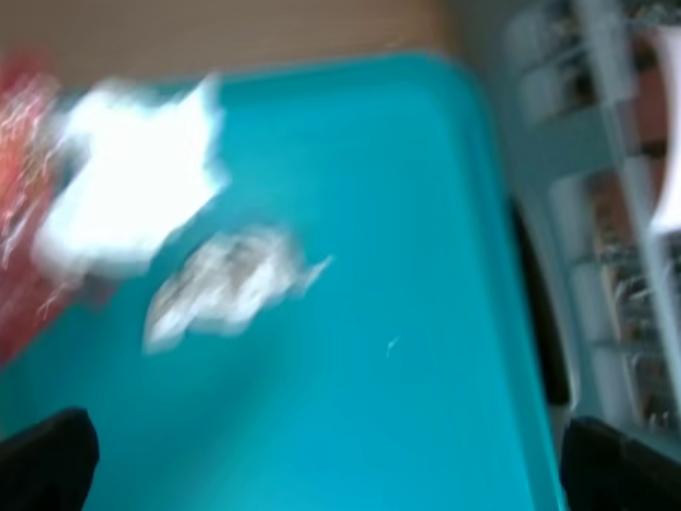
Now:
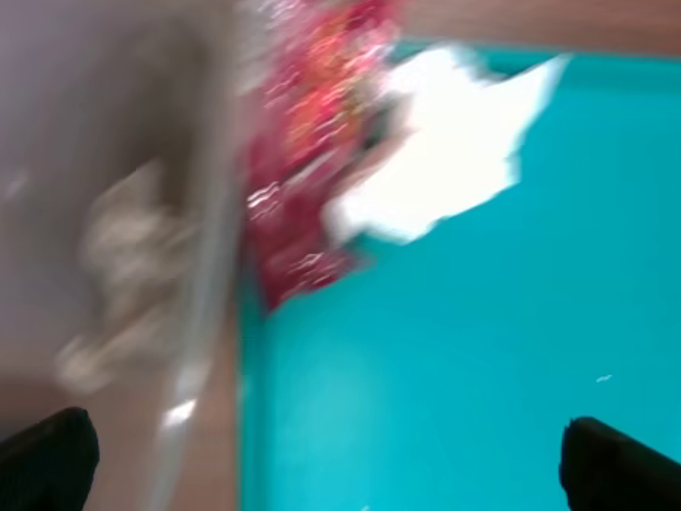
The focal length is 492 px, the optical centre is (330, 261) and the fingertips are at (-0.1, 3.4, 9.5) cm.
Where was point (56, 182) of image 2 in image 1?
out of view
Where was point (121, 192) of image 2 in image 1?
out of view
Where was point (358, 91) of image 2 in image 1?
[38, 142]
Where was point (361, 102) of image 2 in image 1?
[46, 150]
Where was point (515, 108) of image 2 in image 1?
[192, 119]
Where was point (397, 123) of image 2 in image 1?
[86, 159]
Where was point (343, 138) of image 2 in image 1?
[38, 184]
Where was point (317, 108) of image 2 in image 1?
[4, 165]
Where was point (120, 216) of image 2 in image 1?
out of view
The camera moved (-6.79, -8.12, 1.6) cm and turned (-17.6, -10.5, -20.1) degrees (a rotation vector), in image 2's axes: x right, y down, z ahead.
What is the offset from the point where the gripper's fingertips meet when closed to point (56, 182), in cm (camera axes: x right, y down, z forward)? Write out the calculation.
In image 1: out of view, so can't triangulate
Depth by eye ≈ 22.0 cm
Right of the camera ≈ -12.4 cm
Down from the camera ≈ -3.6 cm
Offset = (right, down, depth) − fingertips = (-12.4, -3.6, 22.0) − (-0.1, 3.4, 9.5) = (-12.3, -7.0, 12.5) cm
Between the fingers? no
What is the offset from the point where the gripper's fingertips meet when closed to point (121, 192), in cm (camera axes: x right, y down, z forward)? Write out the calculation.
In image 1: out of view, so can't triangulate
Depth by eye ≈ 19.9 cm
Right of the camera = (x − centre x) × depth ÷ focal length = (121 − 330) × 19.9 ÷ 492 = -8.5 cm
Down from the camera = (y − centre y) × depth ÷ focal length = (192 − 261) × 19.9 ÷ 492 = -2.8 cm
Offset = (right, down, depth) − fingertips = (-8.5, -2.8, 19.9) − (-0.1, 3.4, 9.5) = (-8.4, -6.2, 10.4) cm
Between the fingers? no
